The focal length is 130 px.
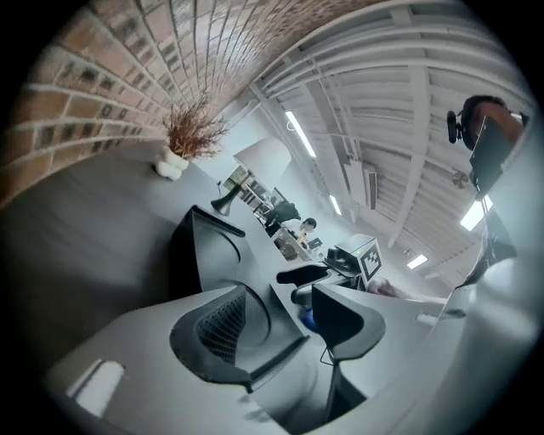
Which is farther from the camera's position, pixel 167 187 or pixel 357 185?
pixel 357 185

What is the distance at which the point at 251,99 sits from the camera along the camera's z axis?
92.86 inches

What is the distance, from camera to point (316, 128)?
2.401 metres

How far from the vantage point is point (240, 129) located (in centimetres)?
281.4

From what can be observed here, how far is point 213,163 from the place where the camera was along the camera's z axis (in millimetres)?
2976

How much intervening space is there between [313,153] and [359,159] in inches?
39.12

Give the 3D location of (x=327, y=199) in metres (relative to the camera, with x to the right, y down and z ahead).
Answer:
(1.934, -0.713, 4.516)

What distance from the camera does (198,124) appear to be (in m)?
0.283

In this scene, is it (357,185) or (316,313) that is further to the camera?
(357,185)

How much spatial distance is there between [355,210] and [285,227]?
3.227 metres

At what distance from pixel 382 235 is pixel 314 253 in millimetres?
3480

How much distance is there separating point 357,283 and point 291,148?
143.87 inches

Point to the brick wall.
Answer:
(110,93)

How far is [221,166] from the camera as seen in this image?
121.78 inches

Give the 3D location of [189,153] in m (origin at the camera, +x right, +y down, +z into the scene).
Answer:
(-0.268, -0.206, 0.336)

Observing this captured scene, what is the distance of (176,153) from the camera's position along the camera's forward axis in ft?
1.024

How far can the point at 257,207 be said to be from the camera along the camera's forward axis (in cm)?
370.2

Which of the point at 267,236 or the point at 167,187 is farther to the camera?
the point at 267,236
